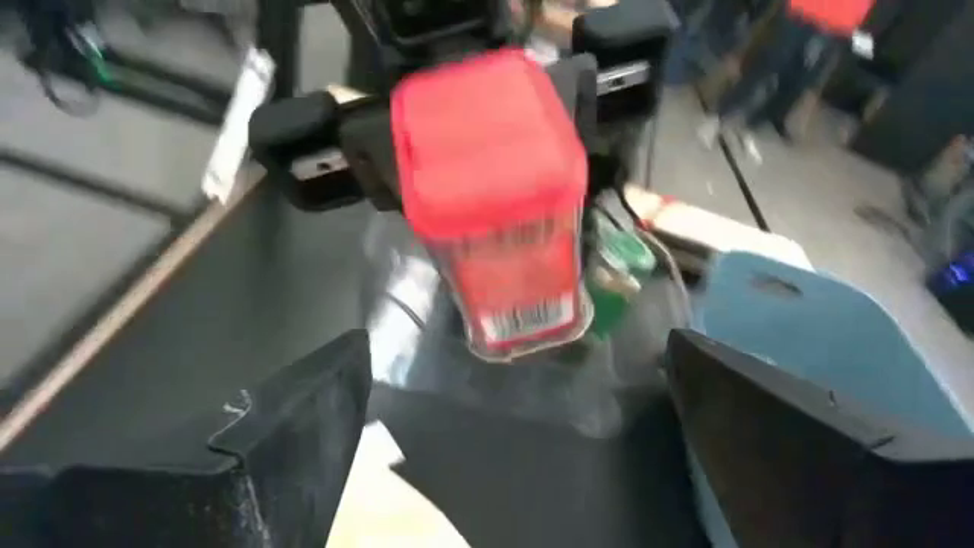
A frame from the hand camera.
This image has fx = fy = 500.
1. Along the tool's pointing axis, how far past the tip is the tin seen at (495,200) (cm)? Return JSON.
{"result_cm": 2.5}
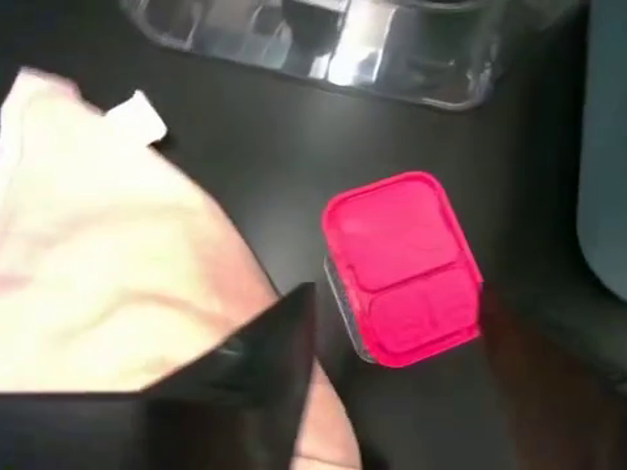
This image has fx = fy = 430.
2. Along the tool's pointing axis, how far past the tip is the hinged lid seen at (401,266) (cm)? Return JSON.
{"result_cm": 3.7}
